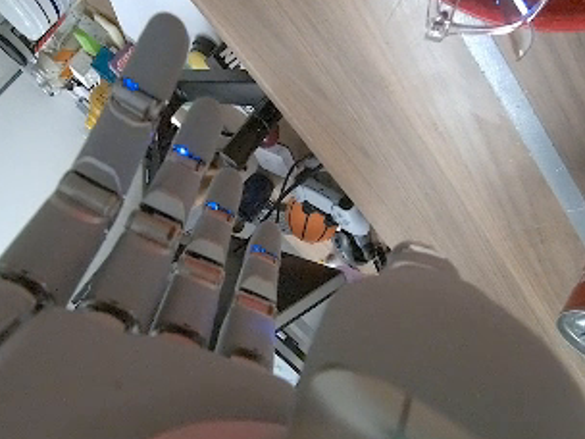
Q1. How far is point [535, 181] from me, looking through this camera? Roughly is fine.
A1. About 0.36 meters.

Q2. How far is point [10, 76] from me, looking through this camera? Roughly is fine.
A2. About 1.82 meters.

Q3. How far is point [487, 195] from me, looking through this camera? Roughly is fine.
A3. About 0.40 meters.

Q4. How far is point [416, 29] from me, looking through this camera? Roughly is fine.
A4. About 0.32 meters.

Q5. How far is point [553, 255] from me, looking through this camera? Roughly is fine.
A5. About 0.41 meters.

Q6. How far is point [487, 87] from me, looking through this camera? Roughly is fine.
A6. About 0.32 meters.

